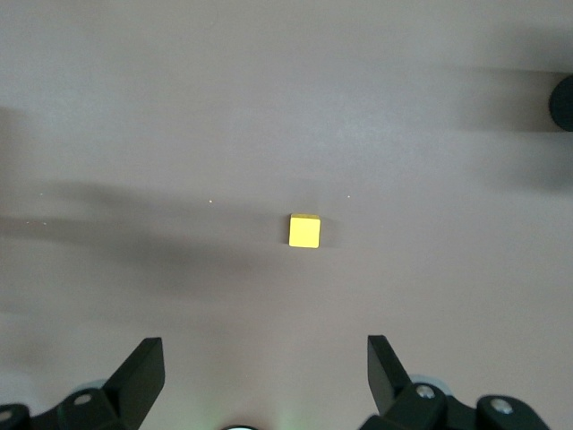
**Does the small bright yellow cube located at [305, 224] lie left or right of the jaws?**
Going by the photo, right.

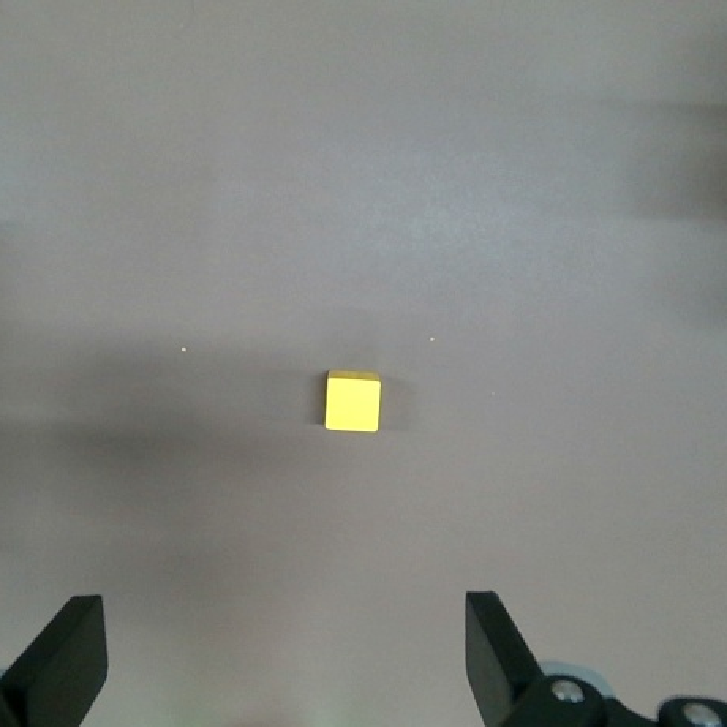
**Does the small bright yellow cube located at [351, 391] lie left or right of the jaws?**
Going by the photo, right.

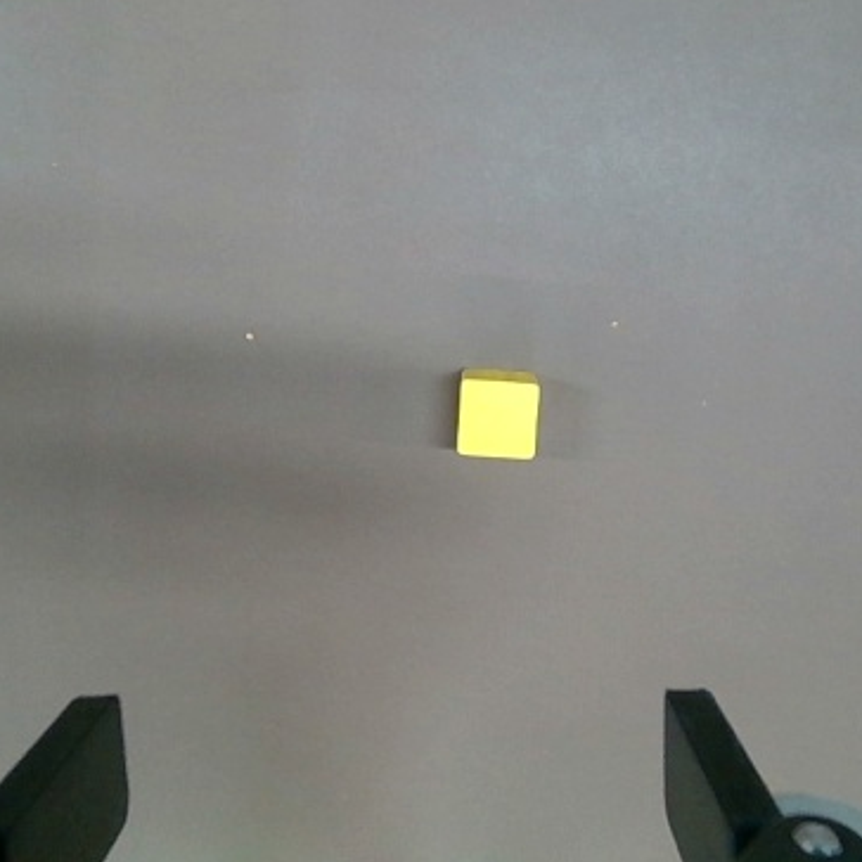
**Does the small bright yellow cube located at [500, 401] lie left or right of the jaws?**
Going by the photo, right.

